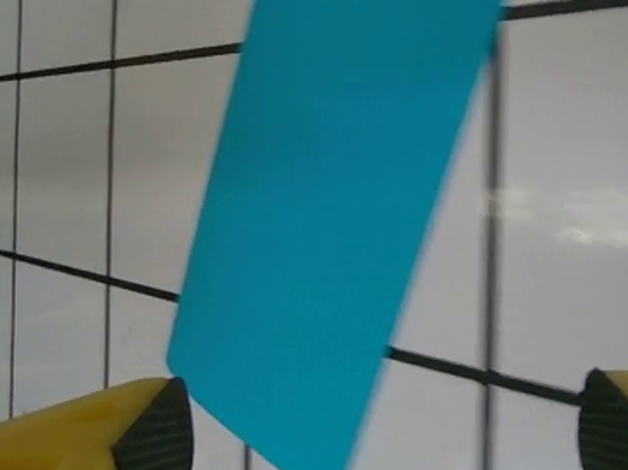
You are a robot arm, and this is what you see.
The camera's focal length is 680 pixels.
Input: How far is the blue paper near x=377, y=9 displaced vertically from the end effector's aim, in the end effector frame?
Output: Up: 1.9 cm.
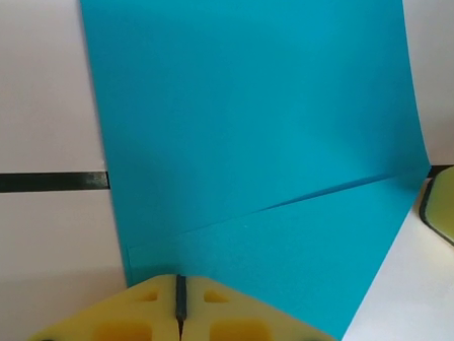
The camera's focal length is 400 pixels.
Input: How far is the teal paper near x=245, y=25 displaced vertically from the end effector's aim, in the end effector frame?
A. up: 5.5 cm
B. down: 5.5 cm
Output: A
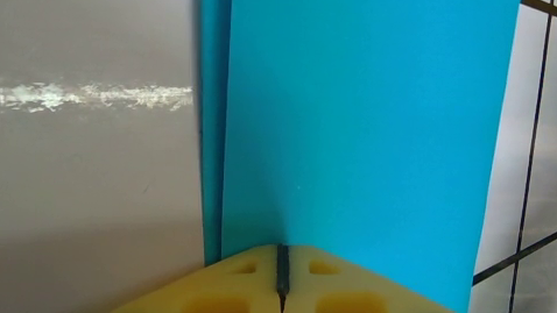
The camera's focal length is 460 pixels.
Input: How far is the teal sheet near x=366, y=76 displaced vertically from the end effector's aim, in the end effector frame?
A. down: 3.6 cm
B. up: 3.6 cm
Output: B
